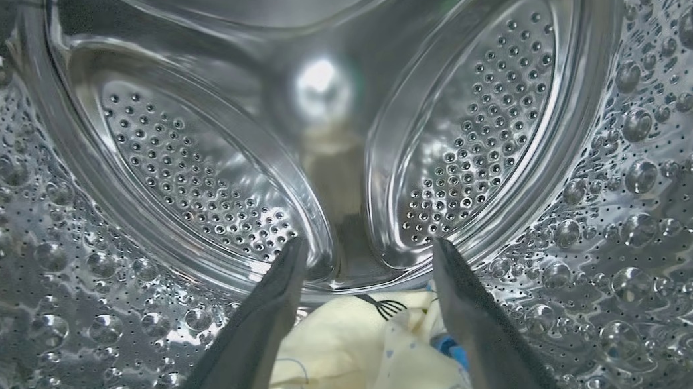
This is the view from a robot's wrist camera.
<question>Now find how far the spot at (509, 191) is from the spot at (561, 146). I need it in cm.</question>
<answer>About 6.6 centimeters</answer>
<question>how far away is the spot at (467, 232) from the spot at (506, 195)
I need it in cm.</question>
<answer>About 5.7 centimeters</answer>
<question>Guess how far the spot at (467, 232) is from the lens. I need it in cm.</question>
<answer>About 35.2 centimeters</answer>
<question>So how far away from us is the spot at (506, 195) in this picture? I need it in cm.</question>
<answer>About 33.4 centimeters</answer>
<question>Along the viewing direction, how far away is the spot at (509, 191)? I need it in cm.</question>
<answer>About 33.3 centimeters</answer>
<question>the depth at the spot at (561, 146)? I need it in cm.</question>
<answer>About 30.0 centimeters</answer>
